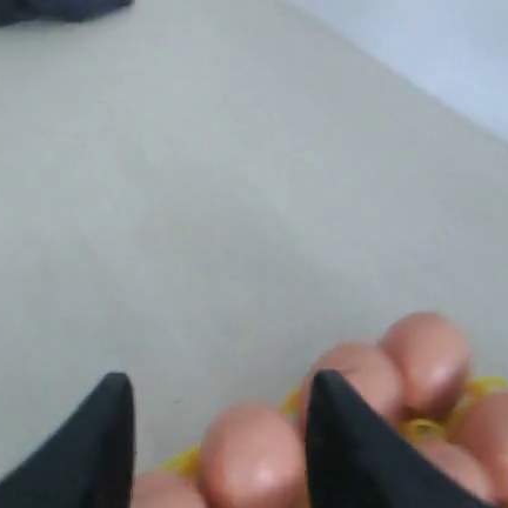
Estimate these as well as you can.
For the fingertips to be even with the tray at (184,462), the arm must advance 9.0 centimetres.
Taken left-right from the claw, the tray at (184,462) is located 1.6 centimetres to the left.
Seen from the hand camera, aiming at the tray at (184,462) calls for a shift down.
